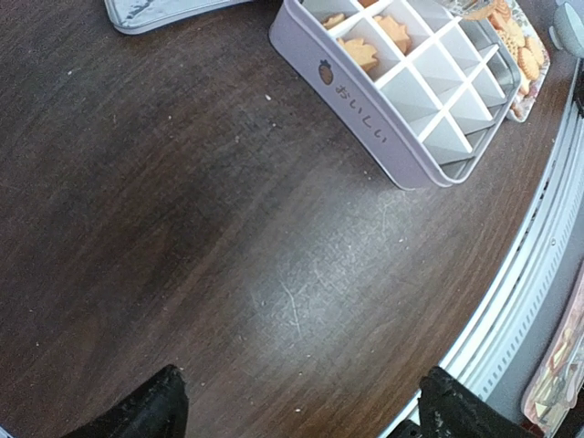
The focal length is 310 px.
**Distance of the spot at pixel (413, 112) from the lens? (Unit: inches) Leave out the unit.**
8.4

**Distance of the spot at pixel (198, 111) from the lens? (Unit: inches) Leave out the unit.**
7.6

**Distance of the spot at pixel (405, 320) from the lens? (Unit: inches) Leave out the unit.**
10.0

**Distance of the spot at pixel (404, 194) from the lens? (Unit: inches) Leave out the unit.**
9.7

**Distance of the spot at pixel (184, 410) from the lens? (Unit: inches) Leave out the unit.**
3.6

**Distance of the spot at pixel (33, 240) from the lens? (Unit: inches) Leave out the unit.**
6.2

